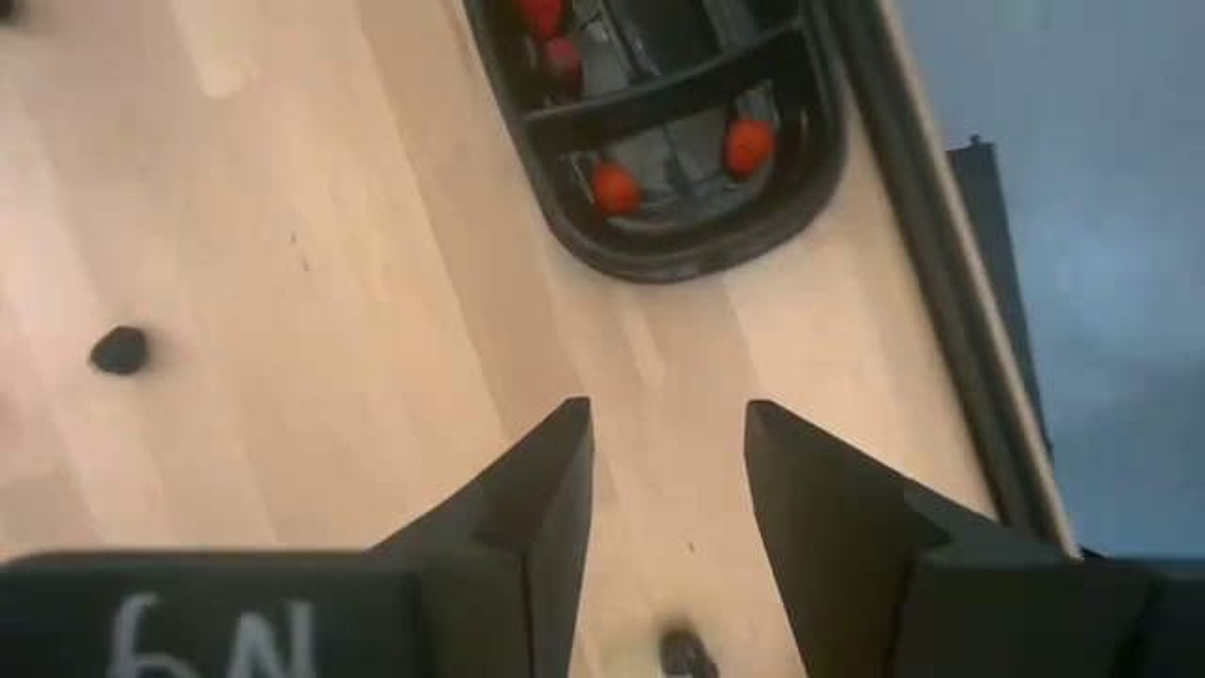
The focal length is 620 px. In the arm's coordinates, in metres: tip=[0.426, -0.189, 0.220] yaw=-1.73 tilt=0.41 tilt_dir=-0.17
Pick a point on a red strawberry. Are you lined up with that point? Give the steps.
Red strawberry: at (612, 185)
Going straight down, the gripper lands at: (623, 394)
Offset right in the picture ≈ -0.006 m
Offset up in the picture ≈ 0.105 m
Picture right, in the arm's axes = (cos(yaw), sin(yaw)) = (cos(-1.73), sin(-1.73)) = (-0.159, -0.987)
Picture up, in the arm's axes = (-sin(yaw), cos(yaw)) = (0.987, -0.159)
Move = offset right × picture right + offset up × picture up = -0.006 × (-0.159, -0.987) + 0.105 × (0.987, -0.159) = (0.105, -0.011) m
New position = tip + move = (0.426, -0.189) + (0.105, -0.011) = (0.531, -0.200) m
Distance to move = √(0.105² + (-0.011)²) = 0.106 m
Lined up (within 0.02 m)? 0.106 ≥ 0.02, so no
